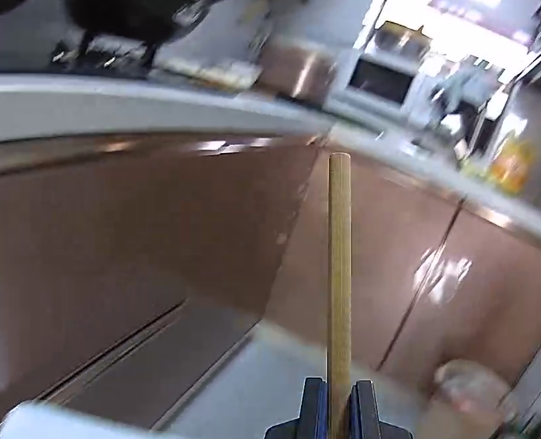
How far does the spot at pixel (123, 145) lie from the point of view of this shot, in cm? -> approximately 44.8 centimetres
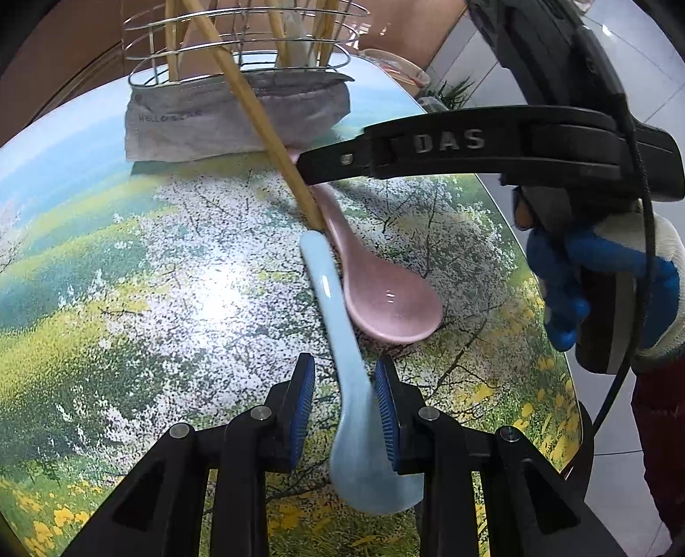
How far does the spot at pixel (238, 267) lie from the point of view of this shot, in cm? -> approximately 13.1 centimetres
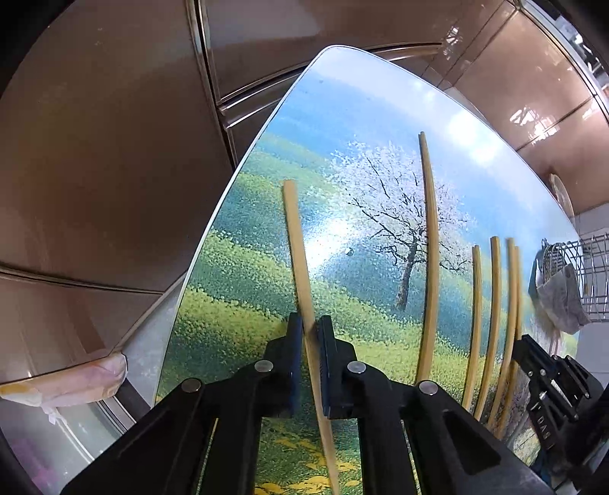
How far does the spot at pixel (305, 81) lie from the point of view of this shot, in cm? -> approximately 15.7 centimetres
